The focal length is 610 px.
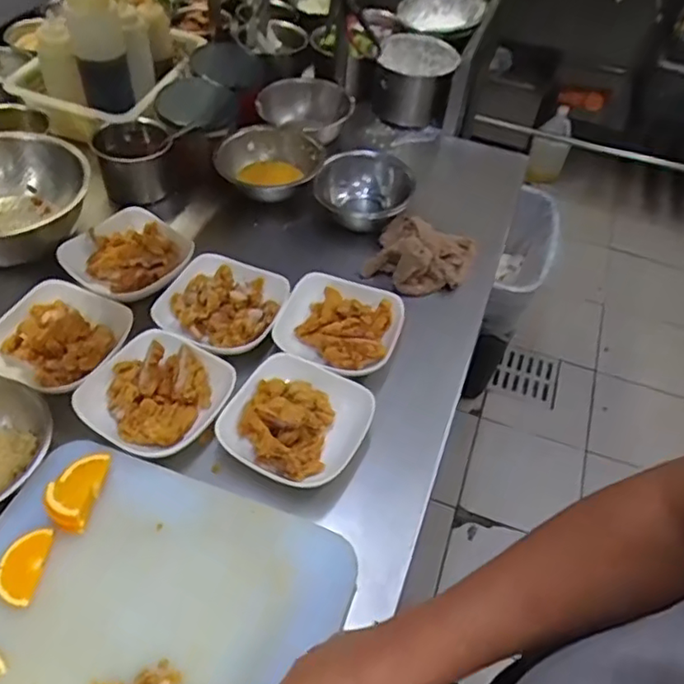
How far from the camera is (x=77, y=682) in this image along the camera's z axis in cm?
52.5

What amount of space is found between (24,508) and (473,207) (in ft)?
3.698

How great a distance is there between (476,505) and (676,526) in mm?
1624

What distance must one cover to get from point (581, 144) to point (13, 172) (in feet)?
7.245

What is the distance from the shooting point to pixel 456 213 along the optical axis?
1.447 metres

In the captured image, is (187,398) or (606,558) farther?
(187,398)

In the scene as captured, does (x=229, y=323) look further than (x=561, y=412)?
No

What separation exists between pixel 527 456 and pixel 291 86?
129.5 cm

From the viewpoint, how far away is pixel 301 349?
2.493 ft

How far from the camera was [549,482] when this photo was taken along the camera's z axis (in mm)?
1911

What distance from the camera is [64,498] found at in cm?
57.4

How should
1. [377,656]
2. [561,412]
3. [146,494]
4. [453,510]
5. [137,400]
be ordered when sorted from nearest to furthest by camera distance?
[377,656]
[146,494]
[137,400]
[453,510]
[561,412]

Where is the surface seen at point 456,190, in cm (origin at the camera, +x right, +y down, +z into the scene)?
(25.6, -33.7, 135.6)

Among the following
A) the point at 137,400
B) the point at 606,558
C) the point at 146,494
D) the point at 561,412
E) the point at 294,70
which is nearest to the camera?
the point at 606,558

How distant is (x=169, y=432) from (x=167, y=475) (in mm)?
58

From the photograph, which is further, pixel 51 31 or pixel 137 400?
pixel 51 31

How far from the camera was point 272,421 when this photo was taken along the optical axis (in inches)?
26.59

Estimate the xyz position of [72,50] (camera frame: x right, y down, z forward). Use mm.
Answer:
(-440, -475, 993)

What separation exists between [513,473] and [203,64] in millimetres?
1445

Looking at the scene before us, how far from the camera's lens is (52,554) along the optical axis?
0.569 meters

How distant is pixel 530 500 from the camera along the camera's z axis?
193.5cm

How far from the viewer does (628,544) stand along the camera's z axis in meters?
0.401

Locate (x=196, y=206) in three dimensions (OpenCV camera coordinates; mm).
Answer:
(-258, -241, 1081)
